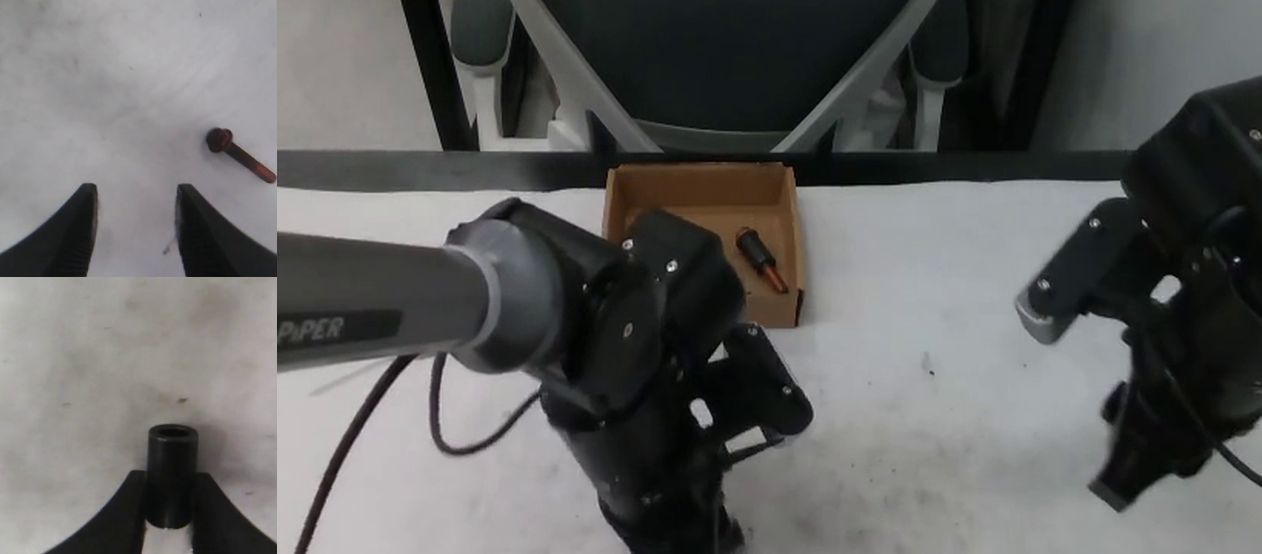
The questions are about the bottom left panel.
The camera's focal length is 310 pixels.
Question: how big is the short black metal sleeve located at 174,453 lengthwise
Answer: about 3.6 centimetres

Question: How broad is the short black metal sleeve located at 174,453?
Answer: about 1.6 centimetres

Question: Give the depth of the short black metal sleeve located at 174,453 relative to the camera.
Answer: about 10.1 centimetres

